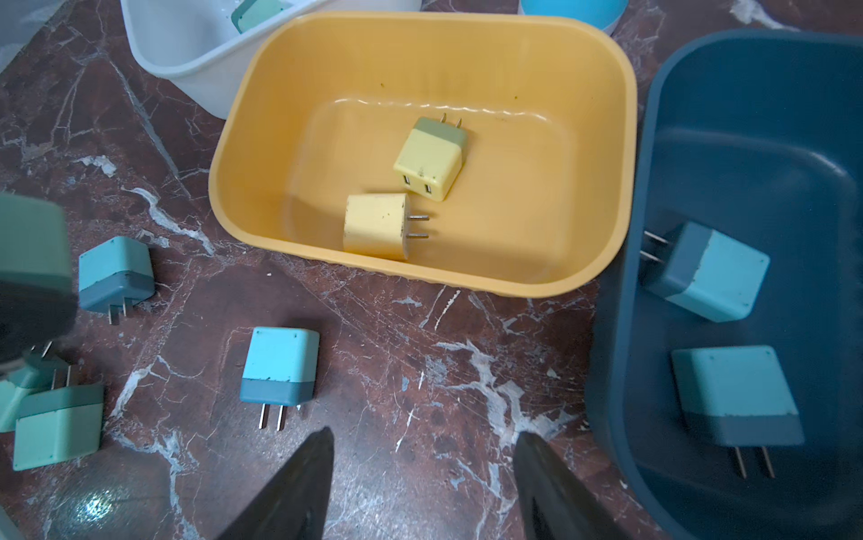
If a crop mistakenly cut the part of the yellow bin at (224,187) out of the photo, which half was removed, left or right?
Left
For someone being photographed and looking back at this camera, is the yellow bin at (224,187) on their right or left?
Right
